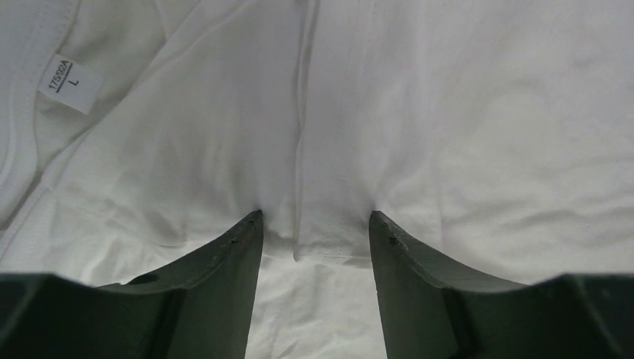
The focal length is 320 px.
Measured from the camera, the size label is 111 millimetres away.
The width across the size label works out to 18 millimetres.
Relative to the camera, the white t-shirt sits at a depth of 140 millimetres.
